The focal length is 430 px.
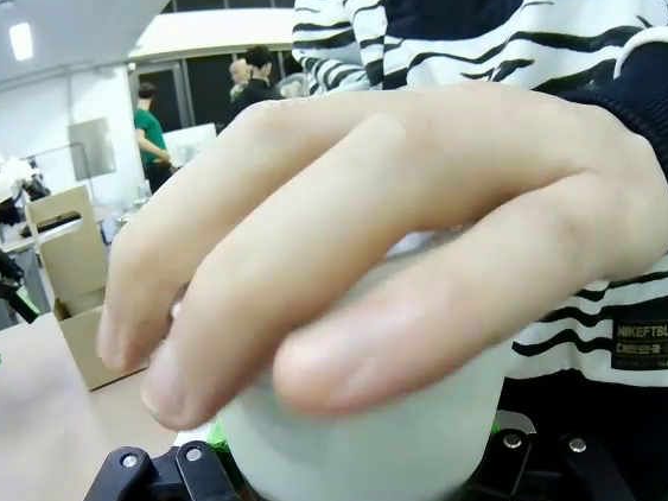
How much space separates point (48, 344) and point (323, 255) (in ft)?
2.260

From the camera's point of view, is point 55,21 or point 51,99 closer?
point 55,21

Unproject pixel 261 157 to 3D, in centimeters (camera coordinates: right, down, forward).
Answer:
(-1.4, -1.8, 8.2)

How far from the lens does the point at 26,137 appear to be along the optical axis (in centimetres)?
469.9

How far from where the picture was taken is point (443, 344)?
0.061 metres

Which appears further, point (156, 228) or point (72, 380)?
point (72, 380)

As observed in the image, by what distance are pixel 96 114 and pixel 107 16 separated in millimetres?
2123

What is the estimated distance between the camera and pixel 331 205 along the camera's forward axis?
7.0cm

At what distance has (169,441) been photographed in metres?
0.343

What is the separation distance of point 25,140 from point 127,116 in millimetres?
1544

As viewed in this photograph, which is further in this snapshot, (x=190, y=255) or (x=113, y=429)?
(x=113, y=429)

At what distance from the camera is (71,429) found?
364mm

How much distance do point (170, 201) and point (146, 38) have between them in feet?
21.530

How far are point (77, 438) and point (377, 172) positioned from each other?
0.431 metres

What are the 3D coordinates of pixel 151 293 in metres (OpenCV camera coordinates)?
(-0.037, 0.008, 0.082)

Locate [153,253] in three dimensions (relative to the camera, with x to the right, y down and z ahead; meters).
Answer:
(-0.035, 0.000, 0.080)

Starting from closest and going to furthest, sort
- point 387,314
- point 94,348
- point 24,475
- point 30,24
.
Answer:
point 387,314
point 24,475
point 94,348
point 30,24

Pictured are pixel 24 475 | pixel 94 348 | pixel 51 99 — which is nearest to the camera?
pixel 24 475

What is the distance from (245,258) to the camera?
0.070m

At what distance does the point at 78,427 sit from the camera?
367 mm

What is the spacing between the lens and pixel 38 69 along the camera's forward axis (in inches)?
171.27

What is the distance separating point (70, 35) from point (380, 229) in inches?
201.62

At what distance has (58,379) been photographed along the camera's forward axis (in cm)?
46.6
